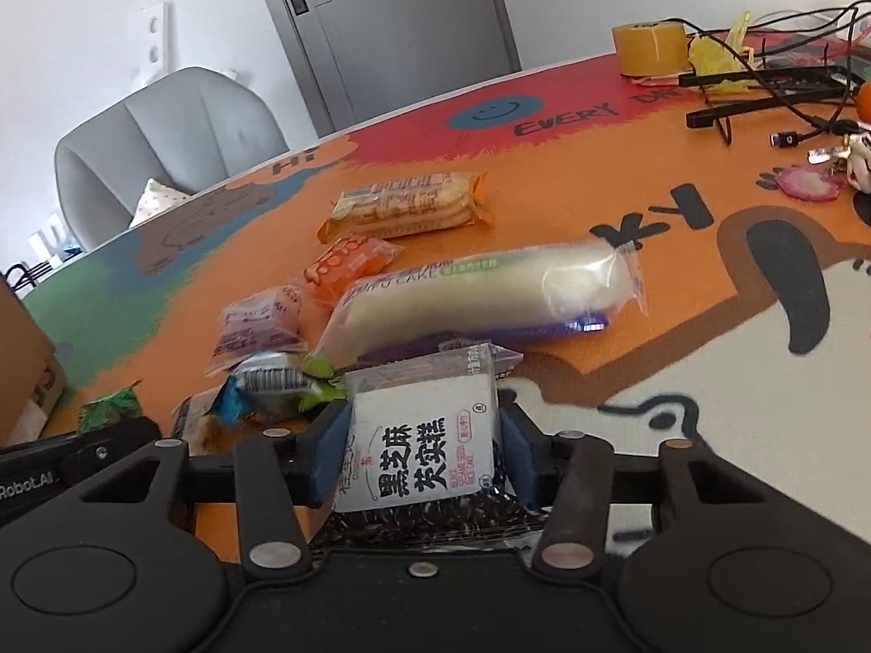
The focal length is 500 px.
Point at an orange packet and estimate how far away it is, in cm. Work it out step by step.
Location: (429, 203)
Edges: (326, 220), (482, 194)
Size in pixels = sqrt((482 - 326)^2 + (220 - 194)^2) = 158 px
Real size ≈ 9.4 cm
Distance = focal length * real size / size in pixels = 500 * 9.4 / 158 = 29.7 cm
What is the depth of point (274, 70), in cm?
172.8
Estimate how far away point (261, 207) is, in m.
0.434
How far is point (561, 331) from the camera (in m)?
0.189
